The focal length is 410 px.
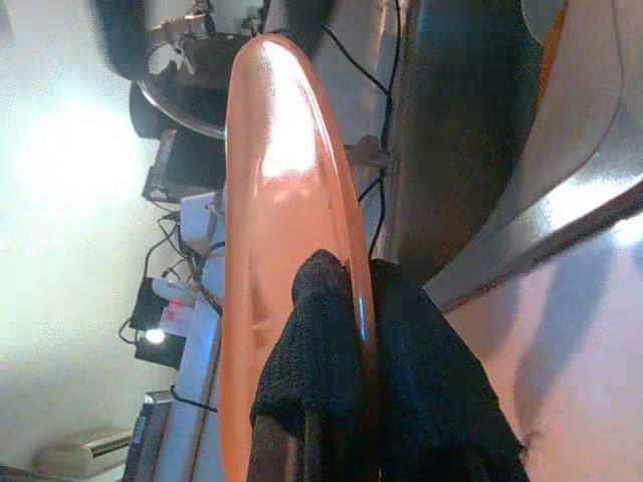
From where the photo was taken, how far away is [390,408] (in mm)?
62

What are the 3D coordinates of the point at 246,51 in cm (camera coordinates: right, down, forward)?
(-3.4, -8.5, 18.0)

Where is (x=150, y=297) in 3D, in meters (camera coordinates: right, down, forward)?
(-0.260, 0.083, 0.613)

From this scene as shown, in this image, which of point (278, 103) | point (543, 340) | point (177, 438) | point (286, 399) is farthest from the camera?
point (177, 438)

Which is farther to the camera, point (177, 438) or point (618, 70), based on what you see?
point (177, 438)

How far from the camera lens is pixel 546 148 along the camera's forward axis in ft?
0.48

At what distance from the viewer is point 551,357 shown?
0.13 m

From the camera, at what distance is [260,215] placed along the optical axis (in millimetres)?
223

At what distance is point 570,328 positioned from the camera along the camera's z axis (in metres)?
0.12

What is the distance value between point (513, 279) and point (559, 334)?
38 millimetres

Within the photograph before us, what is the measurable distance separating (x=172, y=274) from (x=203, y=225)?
4.86 inches

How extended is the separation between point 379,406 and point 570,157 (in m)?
0.11

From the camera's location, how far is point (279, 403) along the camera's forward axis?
0.06m

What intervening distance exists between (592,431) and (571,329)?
2.8 cm

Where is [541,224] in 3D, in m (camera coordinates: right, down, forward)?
(0.076, -0.006, 0.140)

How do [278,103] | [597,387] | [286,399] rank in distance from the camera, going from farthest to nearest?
[278,103] > [597,387] > [286,399]

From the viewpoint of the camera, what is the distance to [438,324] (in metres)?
0.07

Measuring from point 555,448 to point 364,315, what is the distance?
9.3 cm

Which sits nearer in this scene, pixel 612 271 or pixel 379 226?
pixel 612 271

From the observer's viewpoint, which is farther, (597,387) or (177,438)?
(177,438)

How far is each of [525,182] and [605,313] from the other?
0.07 meters

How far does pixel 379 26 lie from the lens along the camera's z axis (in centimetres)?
74.0

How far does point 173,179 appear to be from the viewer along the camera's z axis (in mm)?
760
